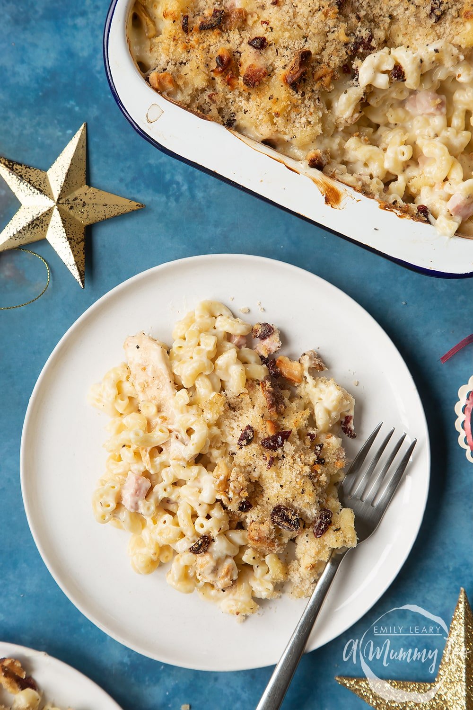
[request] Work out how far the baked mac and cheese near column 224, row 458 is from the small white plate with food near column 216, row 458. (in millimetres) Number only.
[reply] 6
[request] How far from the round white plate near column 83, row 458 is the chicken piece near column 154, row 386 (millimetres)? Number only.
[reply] 64
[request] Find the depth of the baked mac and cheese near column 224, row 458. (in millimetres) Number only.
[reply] 356
